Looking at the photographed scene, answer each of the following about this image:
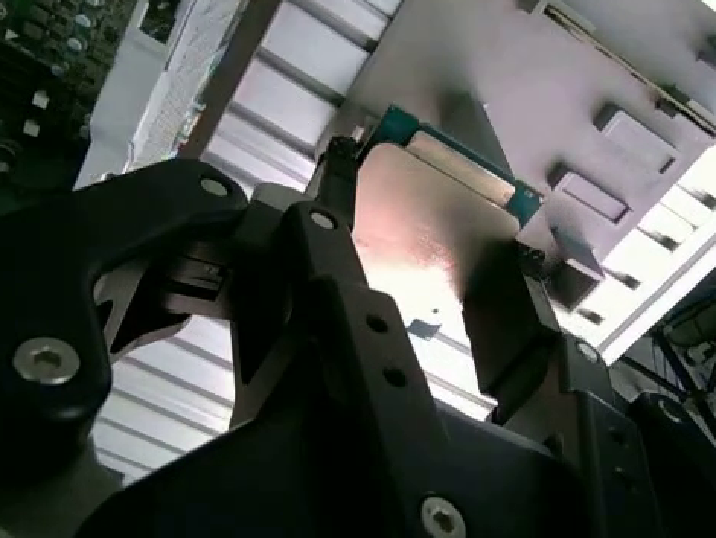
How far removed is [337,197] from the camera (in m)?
0.123

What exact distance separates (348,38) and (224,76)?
7.8 centimetres

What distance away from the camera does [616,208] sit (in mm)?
402

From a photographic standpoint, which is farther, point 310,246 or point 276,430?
point 310,246

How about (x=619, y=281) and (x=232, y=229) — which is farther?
(x=619, y=281)

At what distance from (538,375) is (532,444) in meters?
0.032

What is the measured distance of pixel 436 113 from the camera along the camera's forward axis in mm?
383

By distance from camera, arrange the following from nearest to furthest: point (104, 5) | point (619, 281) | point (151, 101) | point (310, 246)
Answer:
point (310, 246) → point (151, 101) → point (104, 5) → point (619, 281)

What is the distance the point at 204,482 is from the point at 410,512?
0.071ft

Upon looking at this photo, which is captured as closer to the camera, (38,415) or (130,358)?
(38,415)

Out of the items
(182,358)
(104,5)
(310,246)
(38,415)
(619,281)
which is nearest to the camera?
(38,415)

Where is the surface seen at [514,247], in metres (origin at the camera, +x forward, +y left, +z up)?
(0.148, -0.038, 0.005)

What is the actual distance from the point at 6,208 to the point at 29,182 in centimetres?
2.5

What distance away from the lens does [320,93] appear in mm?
387

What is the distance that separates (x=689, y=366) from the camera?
1392 millimetres

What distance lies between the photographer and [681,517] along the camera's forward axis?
0.307 feet

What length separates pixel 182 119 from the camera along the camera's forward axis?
0.331 m

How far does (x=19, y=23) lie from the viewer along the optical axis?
0.349m

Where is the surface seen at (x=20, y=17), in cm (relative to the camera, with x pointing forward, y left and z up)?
(34.7, 19.2, 14.3)

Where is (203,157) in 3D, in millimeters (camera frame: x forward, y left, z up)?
(414, 105, 75)

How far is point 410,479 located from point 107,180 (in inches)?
2.58

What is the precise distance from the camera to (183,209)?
0.098 metres

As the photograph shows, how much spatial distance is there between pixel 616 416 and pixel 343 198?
0.065 metres
